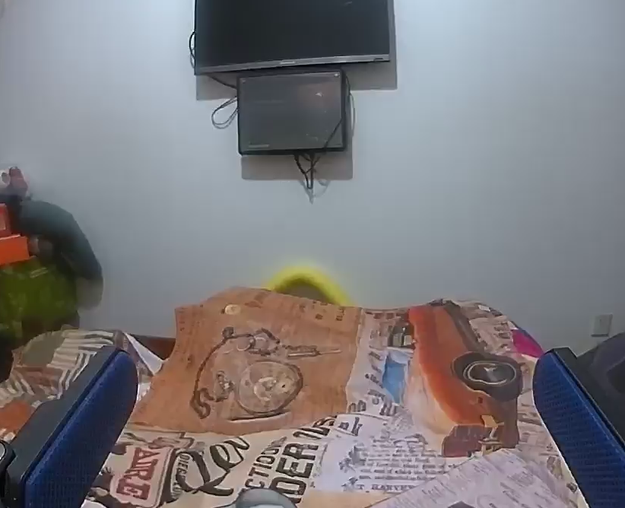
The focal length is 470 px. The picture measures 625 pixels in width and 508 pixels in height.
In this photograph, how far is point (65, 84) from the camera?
70.47 inches

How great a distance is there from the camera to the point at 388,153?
5.399 feet

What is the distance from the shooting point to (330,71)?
156.0cm

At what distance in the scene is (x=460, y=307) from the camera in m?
1.047

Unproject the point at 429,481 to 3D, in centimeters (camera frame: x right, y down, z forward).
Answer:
(13.4, 26.8, 49.2)

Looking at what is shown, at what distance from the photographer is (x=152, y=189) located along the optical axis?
181.4 cm

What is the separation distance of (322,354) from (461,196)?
97.4cm

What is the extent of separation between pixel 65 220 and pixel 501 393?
66.05 inches

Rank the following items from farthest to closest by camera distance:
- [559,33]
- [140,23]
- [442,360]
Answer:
1. [140,23]
2. [559,33]
3. [442,360]

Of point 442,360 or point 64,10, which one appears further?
point 64,10

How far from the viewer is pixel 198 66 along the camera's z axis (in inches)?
63.75

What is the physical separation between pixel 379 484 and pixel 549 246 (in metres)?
1.420

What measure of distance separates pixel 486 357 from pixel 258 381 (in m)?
0.456

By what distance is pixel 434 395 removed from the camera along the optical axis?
2.710ft

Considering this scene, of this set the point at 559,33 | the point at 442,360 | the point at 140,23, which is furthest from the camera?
the point at 140,23

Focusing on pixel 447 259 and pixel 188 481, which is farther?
pixel 447 259

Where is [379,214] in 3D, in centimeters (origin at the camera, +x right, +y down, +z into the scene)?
(24.4, -14.2, 169.8)

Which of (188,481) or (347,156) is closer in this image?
(188,481)

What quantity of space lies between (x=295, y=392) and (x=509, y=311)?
117.4cm

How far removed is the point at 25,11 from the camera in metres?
1.760

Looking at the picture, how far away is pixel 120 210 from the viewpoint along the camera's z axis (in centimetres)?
185.4

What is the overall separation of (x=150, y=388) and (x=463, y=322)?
2.234 ft

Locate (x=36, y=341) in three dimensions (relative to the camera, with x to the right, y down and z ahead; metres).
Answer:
(-0.886, 0.292, 1.307)
